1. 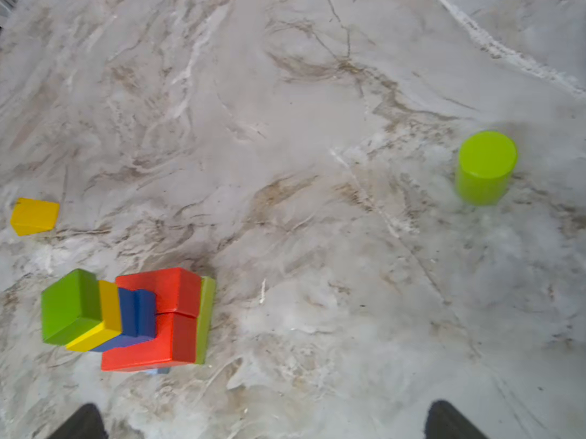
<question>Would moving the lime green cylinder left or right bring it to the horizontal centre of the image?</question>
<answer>left</answer>
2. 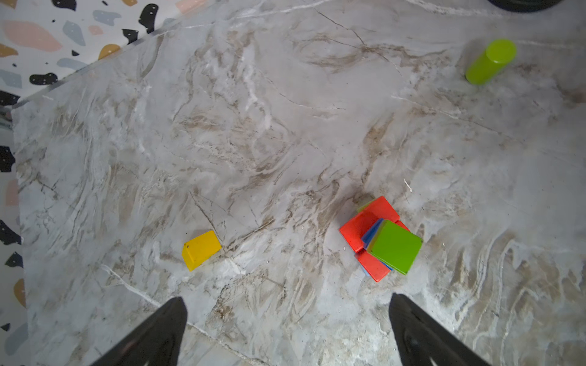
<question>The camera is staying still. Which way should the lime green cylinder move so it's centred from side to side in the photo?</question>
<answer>left</answer>
